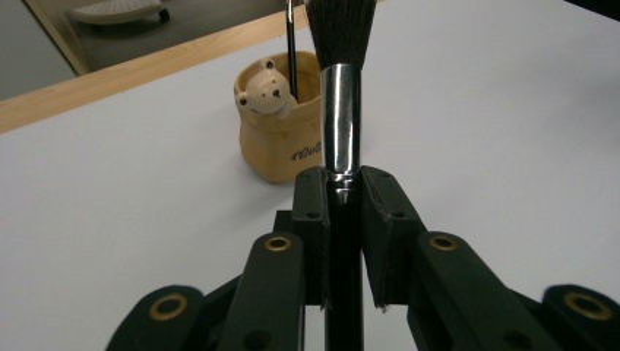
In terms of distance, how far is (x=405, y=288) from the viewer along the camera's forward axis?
7.7cm

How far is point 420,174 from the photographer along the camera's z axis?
0.273 m

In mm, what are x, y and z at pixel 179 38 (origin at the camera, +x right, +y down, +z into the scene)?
(-653, -680, 1566)

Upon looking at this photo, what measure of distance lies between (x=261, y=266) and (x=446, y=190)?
0.770 ft

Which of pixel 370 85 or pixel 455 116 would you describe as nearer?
pixel 455 116

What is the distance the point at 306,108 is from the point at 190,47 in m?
0.304

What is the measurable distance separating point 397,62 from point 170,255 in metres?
0.316

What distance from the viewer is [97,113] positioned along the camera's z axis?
1.077ft

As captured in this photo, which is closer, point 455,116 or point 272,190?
point 272,190

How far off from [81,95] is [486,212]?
452 mm

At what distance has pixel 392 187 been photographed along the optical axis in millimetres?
87

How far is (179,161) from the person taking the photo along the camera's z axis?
28.7cm

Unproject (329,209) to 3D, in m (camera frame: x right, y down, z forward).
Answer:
(0.005, 0.010, 0.090)

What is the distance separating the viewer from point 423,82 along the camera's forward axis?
0.350m

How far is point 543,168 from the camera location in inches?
10.82

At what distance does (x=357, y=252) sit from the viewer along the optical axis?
0.089 metres

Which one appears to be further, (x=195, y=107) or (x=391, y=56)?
(x=391, y=56)
